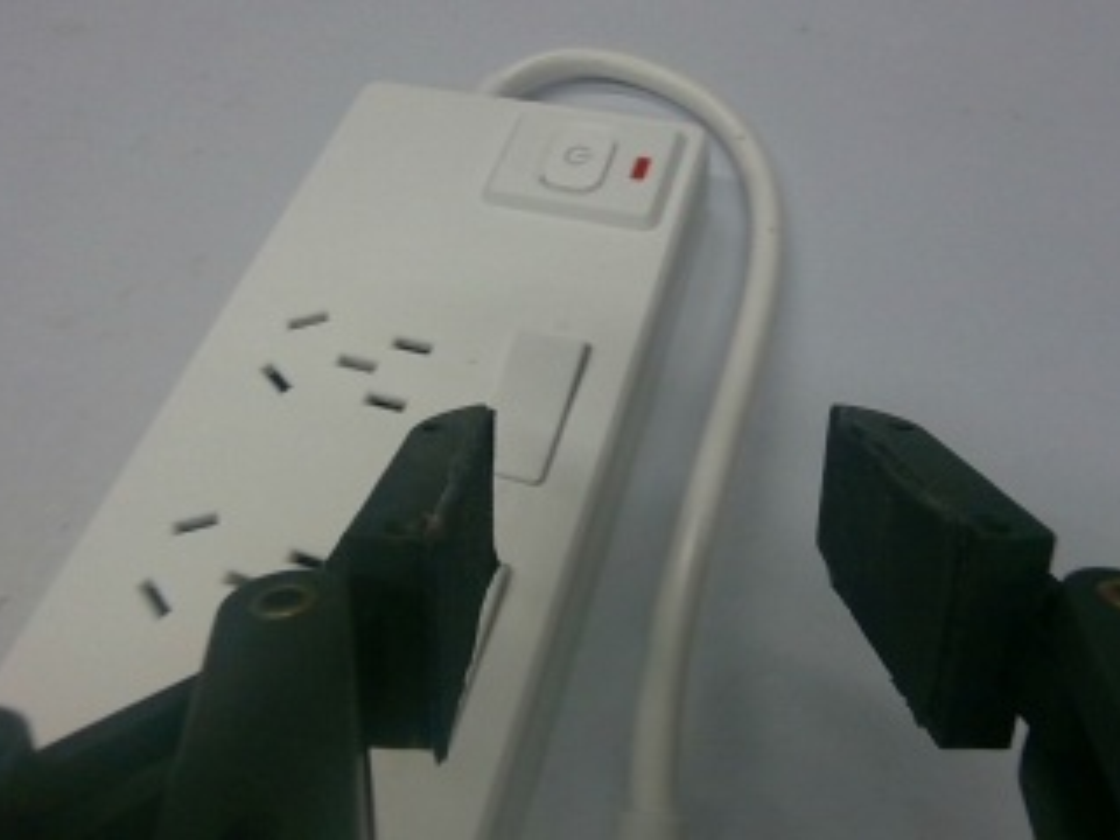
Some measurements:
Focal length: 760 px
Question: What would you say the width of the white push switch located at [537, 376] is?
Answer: 1.4 cm

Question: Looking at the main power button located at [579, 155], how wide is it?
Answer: 1.3 cm

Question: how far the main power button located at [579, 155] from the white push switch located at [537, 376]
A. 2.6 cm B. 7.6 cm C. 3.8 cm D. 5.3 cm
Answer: D

